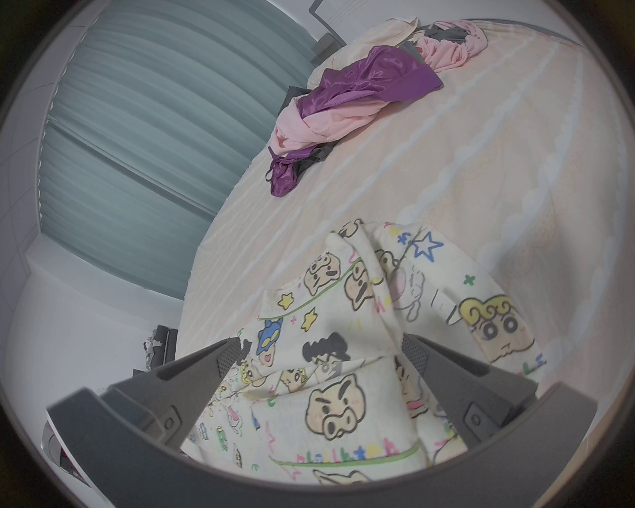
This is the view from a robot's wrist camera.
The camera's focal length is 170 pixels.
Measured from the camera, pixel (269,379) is 6.7 inches away.
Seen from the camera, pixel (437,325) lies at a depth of 3.8 inches.
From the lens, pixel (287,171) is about 12.5 inches away.
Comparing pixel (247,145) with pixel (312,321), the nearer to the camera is pixel (312,321).
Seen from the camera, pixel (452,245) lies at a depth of 4.2 inches.
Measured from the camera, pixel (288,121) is 10.6 inches away.
